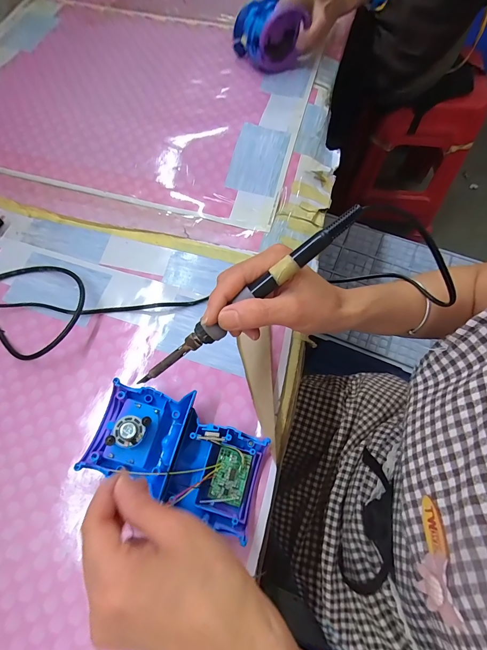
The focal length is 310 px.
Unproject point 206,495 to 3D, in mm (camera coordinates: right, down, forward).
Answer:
(-32, 148, 274)

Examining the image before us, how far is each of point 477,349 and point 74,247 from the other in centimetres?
43.4

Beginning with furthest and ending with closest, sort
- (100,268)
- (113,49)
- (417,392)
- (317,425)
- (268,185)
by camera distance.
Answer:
1. (113,49)
2. (317,425)
3. (268,185)
4. (100,268)
5. (417,392)

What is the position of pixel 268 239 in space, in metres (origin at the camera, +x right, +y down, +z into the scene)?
(0.032, -0.109, 0.401)

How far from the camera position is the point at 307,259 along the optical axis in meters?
0.23

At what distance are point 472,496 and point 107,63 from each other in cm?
71.2

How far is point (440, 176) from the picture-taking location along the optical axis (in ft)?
3.44

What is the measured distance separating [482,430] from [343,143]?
1057 millimetres

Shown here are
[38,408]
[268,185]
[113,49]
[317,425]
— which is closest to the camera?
[38,408]

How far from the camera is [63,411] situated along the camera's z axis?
321 millimetres

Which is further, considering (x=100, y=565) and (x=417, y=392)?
(x=417, y=392)

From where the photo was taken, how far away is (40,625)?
0.26m

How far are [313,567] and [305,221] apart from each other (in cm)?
45.9

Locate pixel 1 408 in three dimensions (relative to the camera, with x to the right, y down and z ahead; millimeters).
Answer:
(-248, 85, 321)

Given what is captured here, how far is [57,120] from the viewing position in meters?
0.45

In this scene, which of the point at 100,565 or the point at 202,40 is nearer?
the point at 100,565

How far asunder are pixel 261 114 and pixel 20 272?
387 millimetres

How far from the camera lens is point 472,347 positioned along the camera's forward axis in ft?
0.80

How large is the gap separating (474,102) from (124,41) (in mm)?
904

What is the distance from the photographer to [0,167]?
1.446 feet

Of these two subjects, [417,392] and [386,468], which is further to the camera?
[386,468]

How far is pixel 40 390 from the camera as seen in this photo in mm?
329

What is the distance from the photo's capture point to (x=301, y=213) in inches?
16.49
